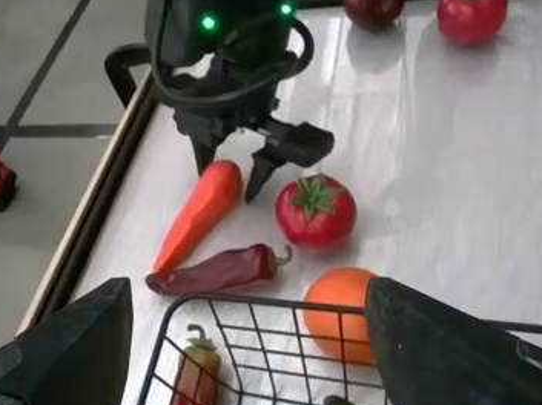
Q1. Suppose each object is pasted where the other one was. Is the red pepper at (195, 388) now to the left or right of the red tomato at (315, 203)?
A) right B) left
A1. A) right

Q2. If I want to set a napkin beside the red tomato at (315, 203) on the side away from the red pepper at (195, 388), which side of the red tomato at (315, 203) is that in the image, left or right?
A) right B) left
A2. A) right

